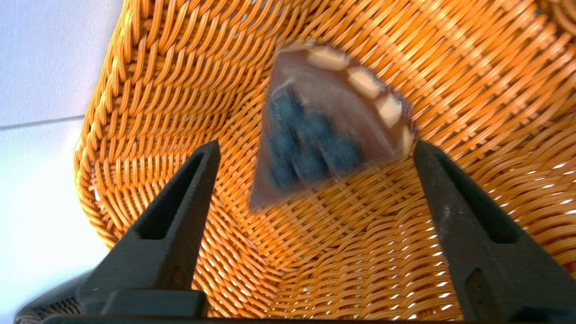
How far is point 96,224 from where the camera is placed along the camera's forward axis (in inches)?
8.00

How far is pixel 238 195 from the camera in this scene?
238 millimetres

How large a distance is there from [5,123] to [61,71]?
38mm

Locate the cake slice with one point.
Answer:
(328,122)

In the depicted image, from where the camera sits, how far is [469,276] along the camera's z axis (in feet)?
0.26

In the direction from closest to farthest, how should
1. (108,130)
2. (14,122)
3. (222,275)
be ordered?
(14,122), (108,130), (222,275)

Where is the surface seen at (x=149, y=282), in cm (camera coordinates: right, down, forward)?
(-3.1, 2.6, 6.4)

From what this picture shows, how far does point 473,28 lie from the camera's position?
0.436 ft

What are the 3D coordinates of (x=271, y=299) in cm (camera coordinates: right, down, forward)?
(-1.4, 10.2, 21.9)

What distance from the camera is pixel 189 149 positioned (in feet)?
0.76

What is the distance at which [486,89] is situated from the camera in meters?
0.14

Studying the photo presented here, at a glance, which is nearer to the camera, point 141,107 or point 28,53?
point 28,53

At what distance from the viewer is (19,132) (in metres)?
0.15

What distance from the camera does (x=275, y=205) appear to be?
22.1cm

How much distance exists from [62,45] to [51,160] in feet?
0.29

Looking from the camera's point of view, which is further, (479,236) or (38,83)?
(38,83)

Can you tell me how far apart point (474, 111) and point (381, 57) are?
0.176 ft

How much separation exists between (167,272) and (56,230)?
0.26 m
